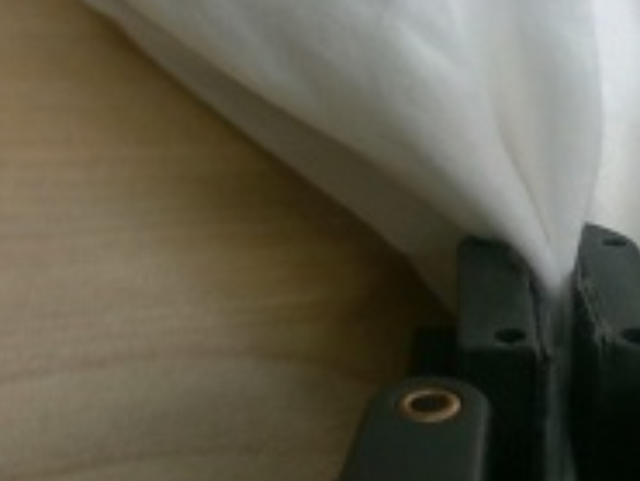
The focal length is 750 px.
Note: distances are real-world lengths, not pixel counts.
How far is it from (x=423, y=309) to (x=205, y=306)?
0.114ft

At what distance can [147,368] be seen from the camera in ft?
0.39

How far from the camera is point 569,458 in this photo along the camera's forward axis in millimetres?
87

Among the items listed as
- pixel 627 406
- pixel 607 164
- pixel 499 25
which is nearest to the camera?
pixel 627 406

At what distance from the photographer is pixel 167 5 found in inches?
4.12

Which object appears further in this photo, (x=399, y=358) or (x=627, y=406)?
(x=399, y=358)

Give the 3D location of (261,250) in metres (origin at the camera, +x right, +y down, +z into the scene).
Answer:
(-0.009, 0.002, 0.131)

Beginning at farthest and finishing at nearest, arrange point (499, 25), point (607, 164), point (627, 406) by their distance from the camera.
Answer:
point (607, 164)
point (499, 25)
point (627, 406)

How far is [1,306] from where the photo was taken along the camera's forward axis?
0.12 metres

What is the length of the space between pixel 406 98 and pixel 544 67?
0.02m

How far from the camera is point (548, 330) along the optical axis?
0.09m

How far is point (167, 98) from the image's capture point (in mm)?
131

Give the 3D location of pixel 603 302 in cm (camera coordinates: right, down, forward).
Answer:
(3.3, 0.7, 8.3)

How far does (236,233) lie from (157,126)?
0.84 inches

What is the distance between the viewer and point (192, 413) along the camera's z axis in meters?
0.12

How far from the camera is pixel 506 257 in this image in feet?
0.31

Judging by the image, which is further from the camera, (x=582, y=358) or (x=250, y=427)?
(x=250, y=427)

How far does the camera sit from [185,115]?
130 millimetres

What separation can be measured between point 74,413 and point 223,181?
0.132ft

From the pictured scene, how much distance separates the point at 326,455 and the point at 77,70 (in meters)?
0.08

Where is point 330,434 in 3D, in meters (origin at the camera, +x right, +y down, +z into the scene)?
(0.002, 0.030, 0.119)
